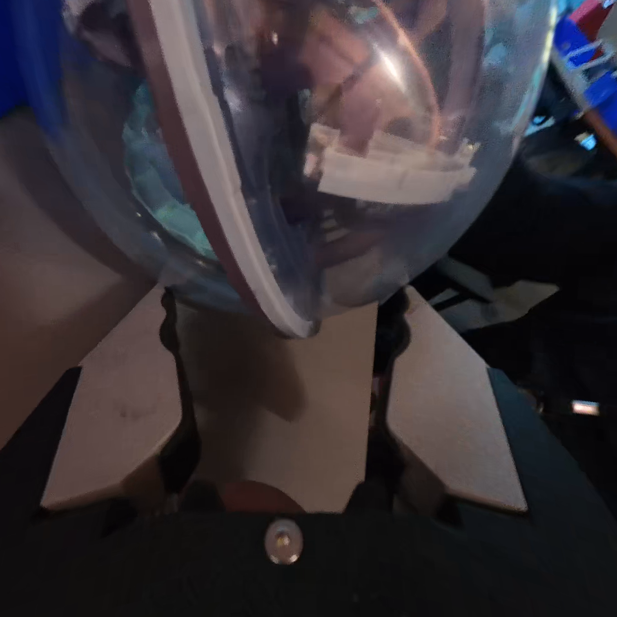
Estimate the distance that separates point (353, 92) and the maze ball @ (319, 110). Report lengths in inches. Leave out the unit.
0.3

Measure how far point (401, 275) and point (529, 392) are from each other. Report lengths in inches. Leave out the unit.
10.9

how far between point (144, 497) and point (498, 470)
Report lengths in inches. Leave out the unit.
2.7

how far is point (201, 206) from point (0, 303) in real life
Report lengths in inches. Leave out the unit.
4.4

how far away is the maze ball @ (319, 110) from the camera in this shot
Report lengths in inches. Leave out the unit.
2.5

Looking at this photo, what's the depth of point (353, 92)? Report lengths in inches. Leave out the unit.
2.5

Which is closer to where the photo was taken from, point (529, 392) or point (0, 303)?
point (0, 303)

